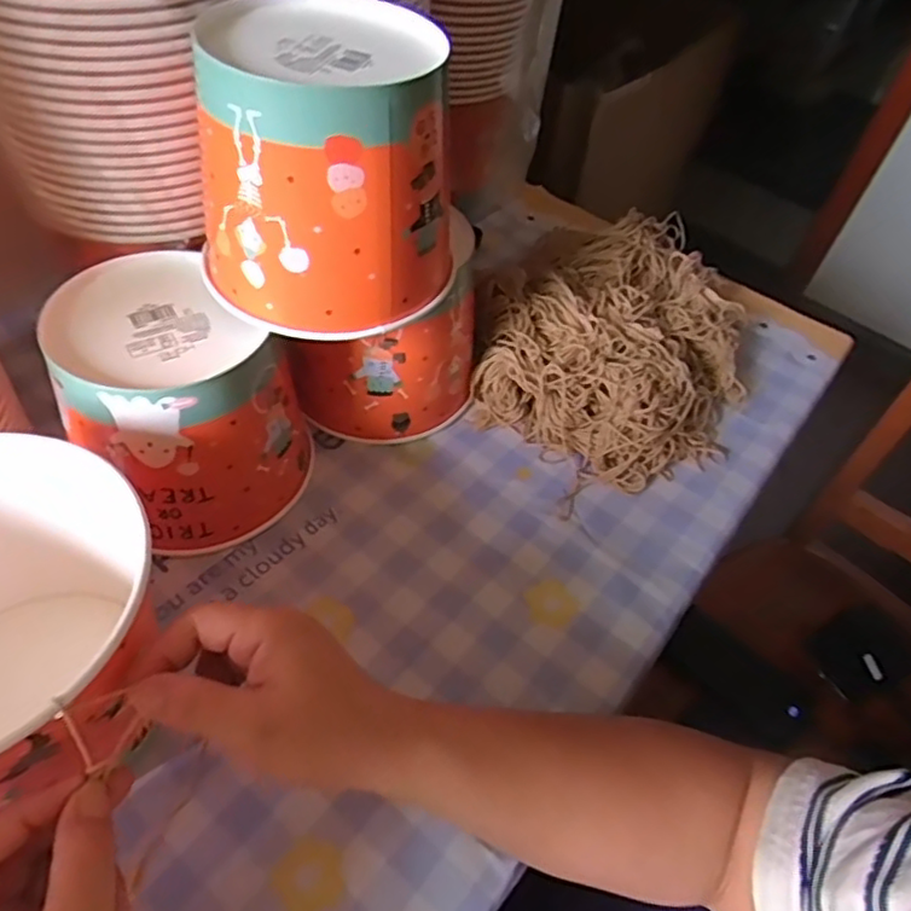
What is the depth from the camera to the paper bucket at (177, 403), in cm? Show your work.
Edges: (81, 271), (274, 522)
True span parallel to the image plane ≈ 20.8 cm
Span in the image = √((274 - 81)² + (522 - 271)²) = 317 px
Focal length ≈ 690 px
Depth = focal length × true span / span in the image = 690 × 20.8 / 317 = 45.3 cm
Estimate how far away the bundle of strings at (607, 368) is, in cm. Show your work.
Edges: (632, 211), (632, 493)
True span parallel to the image plane ≈ 25.0 cm
Span in the image = 493 - 211 = 282 px
Depth = focal length × true span / span in the image = 690 × 25.0 / 282 = 61.2 cm
